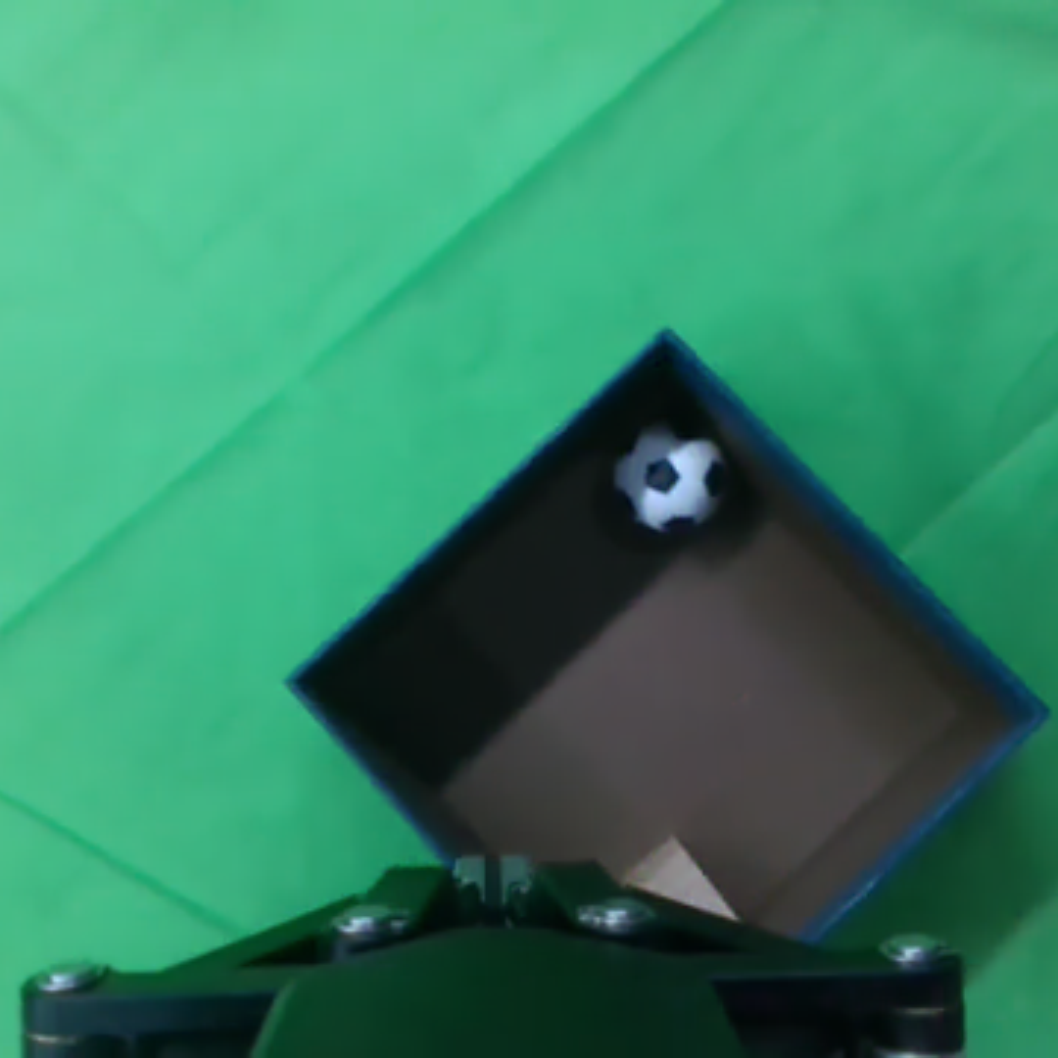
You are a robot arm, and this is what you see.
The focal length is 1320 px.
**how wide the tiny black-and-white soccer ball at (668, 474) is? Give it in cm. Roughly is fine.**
3 centimeters

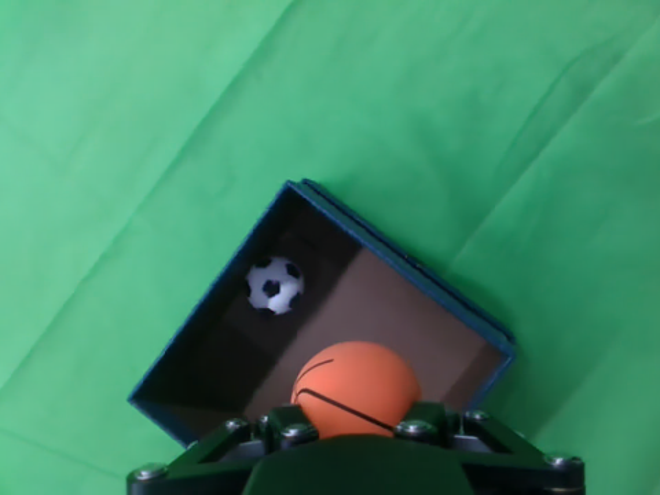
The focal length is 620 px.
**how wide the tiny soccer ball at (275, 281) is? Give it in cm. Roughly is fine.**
3 centimeters

